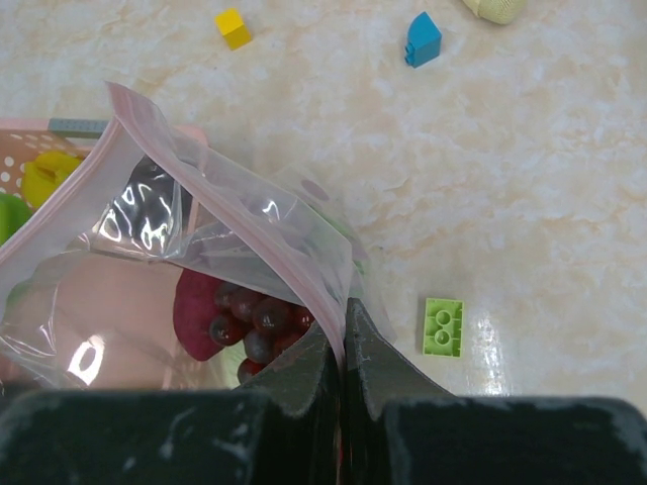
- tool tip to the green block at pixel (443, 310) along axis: 11.5 cm.
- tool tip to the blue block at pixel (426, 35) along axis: 33.3 cm.
